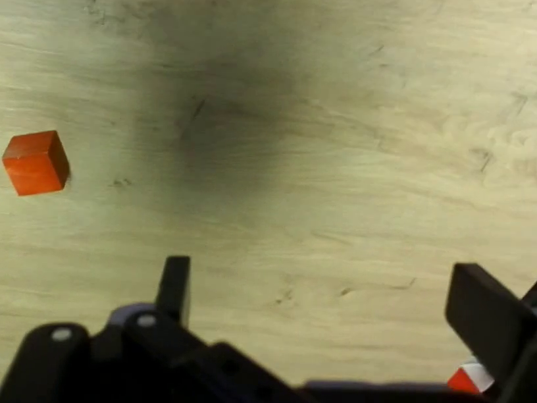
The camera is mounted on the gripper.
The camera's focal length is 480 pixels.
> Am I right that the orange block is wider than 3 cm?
Yes
